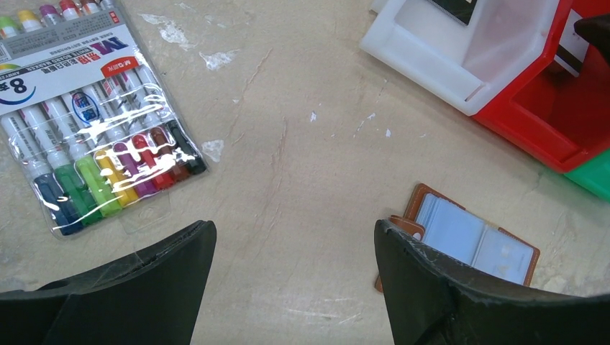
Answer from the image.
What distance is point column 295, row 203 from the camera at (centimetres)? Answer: Around 25.2 centimetres.
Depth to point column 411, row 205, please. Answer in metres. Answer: Roughly 0.276 metres.
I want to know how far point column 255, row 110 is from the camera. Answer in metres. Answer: Somewhere near 0.245 metres.
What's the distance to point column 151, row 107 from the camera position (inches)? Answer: Somewhere near 8.3 inches.
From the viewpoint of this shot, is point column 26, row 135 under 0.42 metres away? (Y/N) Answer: Y.
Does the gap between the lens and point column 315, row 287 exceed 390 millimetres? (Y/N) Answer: N.
